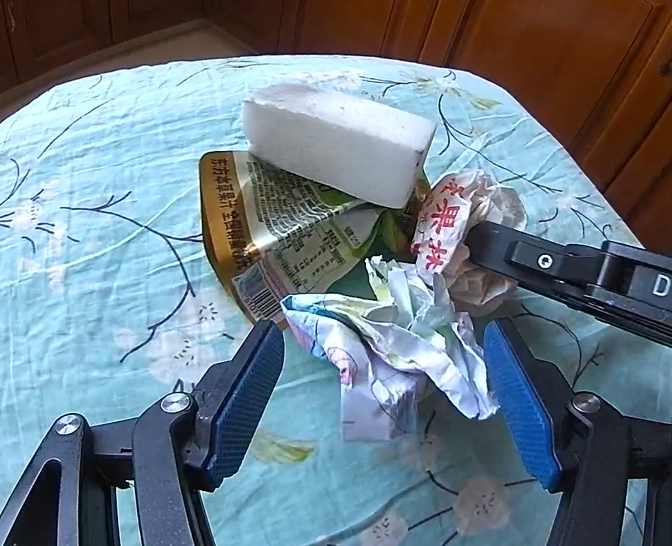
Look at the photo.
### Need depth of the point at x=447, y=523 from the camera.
12.7 cm.

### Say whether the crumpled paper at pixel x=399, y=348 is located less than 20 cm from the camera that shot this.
Yes.

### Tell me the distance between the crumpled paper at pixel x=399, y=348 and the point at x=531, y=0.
64.6 cm.

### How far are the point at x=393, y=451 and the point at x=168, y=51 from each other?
135.1 cm.

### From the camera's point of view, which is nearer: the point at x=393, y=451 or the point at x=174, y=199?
The point at x=393, y=451.

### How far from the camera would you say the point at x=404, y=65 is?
32.1 cm.

